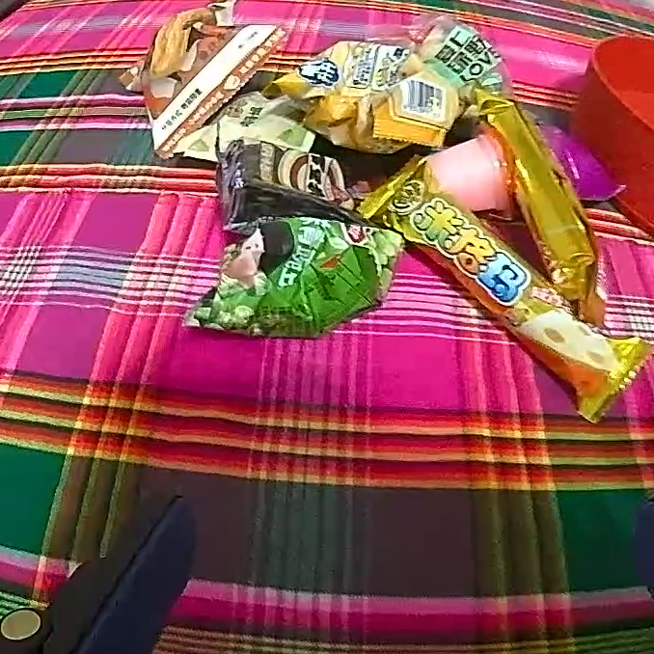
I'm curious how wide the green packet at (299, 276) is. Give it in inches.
2.4
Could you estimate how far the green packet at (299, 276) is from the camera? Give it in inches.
8.1
